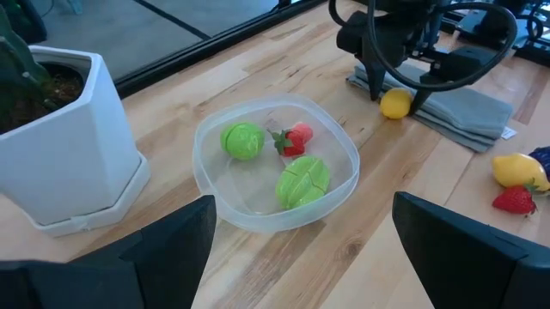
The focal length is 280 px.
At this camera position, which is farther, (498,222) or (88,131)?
(498,222)

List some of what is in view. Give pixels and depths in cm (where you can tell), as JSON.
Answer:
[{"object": "white plant pot", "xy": [59, 136], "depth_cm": 21.3}, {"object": "small round clear plastic container", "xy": [206, 163]}]

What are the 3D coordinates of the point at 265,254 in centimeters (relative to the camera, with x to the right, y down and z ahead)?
(-1.3, 9.9, 28.3)

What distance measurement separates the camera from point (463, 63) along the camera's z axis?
0.31 metres

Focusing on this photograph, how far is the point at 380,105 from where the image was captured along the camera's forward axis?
442mm

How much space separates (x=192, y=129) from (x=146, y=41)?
238.1 cm

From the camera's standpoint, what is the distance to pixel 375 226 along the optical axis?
0.31 metres

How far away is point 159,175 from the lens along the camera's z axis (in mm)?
343

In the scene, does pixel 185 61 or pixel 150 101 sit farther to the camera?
pixel 185 61

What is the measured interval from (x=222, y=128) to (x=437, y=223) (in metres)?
0.30

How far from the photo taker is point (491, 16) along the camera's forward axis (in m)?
0.56

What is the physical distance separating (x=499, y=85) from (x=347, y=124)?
30.7cm

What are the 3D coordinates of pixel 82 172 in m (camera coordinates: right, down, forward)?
(-0.174, 0.013, 0.245)

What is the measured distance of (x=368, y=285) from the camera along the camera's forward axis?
26.6cm

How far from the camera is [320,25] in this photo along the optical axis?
2.019 ft

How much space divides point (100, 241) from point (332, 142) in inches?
11.31

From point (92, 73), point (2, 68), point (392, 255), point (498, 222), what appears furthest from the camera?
point (498, 222)

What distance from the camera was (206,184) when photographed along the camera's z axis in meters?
0.29
